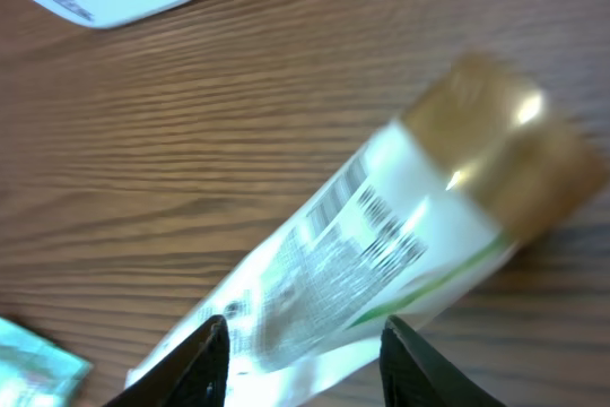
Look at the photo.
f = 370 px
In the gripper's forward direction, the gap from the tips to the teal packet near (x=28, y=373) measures 7.9 cm.
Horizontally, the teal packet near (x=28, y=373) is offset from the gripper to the left.
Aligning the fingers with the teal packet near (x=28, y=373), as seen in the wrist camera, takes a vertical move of 10.9 cm down.
